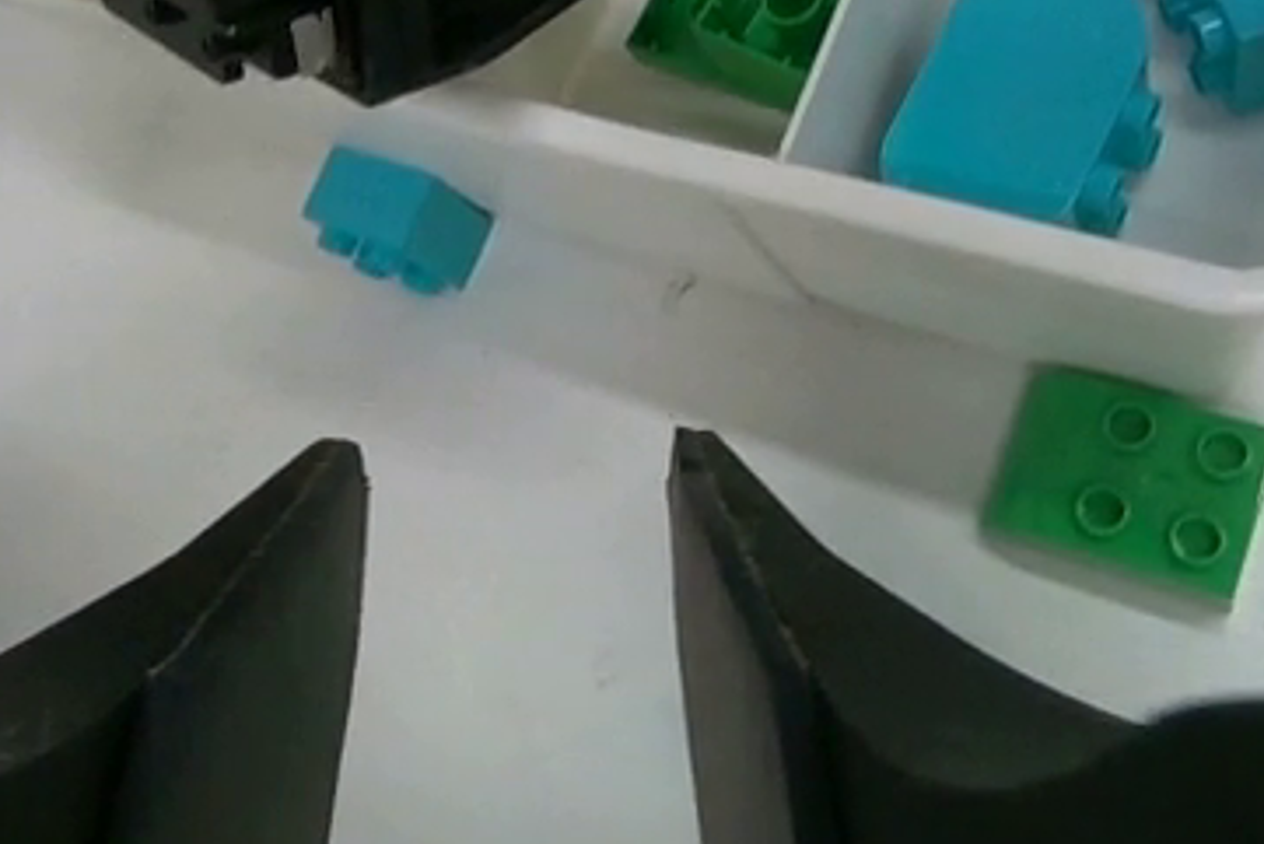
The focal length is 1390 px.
Would the green lego seen at <1136, 478> be too wide for fingers opened to 2.1 centimeters?
Options: Yes | No
Yes
Would the green lego seen at <1136, 478> have to shift to the right or to the left to be centred horizontally in the shot?
Options: right | left
left
